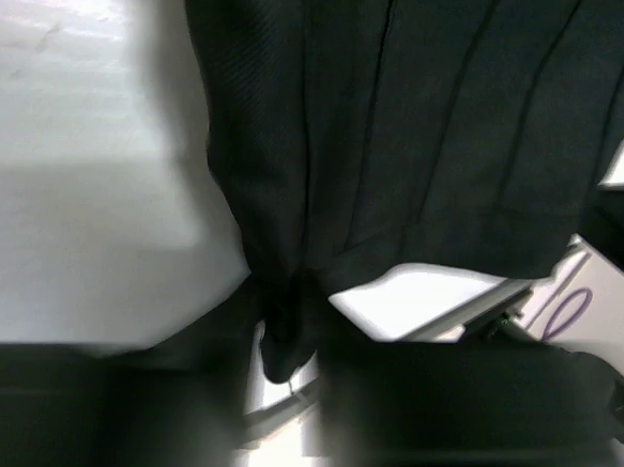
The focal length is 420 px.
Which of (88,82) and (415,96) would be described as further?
(415,96)

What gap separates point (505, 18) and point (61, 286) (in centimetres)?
16.2

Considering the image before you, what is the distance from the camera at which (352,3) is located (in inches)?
4.11

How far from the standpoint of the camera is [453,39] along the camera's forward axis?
5.38 inches

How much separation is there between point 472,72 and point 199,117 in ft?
0.340

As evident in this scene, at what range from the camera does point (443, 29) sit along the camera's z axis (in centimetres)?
13.2

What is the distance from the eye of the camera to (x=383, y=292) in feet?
0.803

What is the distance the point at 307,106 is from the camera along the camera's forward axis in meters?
0.112

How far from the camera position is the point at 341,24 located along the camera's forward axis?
0.106 meters

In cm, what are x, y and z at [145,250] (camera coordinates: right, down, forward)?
(-4.5, 0.5, 11.1)

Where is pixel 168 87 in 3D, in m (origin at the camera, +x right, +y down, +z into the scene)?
(-0.031, -0.032, 0.090)

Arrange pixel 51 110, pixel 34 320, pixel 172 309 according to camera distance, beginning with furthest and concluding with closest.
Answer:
pixel 172 309 > pixel 34 320 > pixel 51 110

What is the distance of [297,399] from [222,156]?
7.51 inches

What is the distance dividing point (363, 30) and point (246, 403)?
0.325 feet

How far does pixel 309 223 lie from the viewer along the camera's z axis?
0.140 meters

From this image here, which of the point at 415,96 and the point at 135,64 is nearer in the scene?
the point at 135,64

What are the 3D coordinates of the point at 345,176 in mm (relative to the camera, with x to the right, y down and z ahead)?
(11, -19, 140)

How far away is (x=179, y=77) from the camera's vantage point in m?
0.090

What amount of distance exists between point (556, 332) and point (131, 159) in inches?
30.93

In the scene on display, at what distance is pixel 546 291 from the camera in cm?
66.1

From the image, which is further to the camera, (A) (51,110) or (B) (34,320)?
(B) (34,320)

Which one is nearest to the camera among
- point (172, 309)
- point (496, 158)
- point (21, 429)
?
point (21, 429)

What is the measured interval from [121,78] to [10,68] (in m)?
0.019
